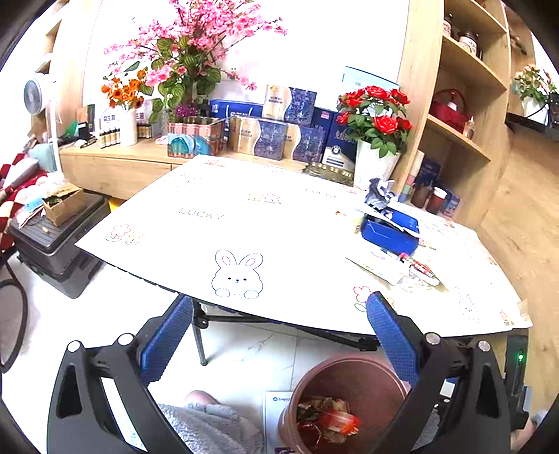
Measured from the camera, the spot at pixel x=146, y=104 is 87.3 cm away.
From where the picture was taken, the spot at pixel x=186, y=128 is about 69.4 cm away.
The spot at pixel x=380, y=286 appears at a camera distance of 33.1 cm.
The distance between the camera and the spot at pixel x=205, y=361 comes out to 56.8 cm.
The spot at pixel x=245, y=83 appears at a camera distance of 78.6 cm.
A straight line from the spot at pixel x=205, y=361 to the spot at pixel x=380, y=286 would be 56.8 cm long.
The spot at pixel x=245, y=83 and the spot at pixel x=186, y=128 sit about 34.5 cm from each other.
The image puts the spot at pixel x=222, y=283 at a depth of 28.2 cm.
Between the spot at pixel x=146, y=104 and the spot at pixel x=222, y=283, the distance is 118.0 cm.
